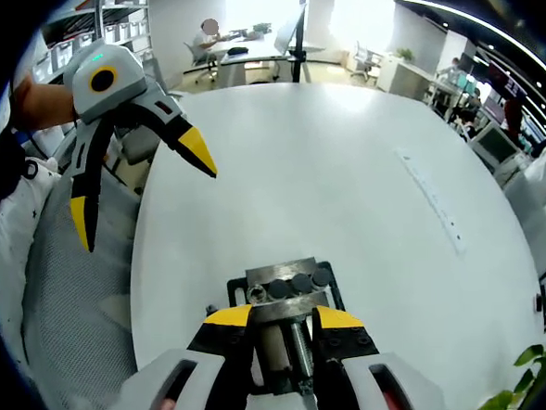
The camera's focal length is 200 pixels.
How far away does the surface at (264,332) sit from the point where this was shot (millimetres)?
179 mm
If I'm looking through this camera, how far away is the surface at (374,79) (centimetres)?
325.5 cm
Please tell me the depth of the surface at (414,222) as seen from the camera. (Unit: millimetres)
296 mm
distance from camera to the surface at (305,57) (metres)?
0.710 m
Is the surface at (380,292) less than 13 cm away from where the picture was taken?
no
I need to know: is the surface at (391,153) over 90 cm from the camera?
no
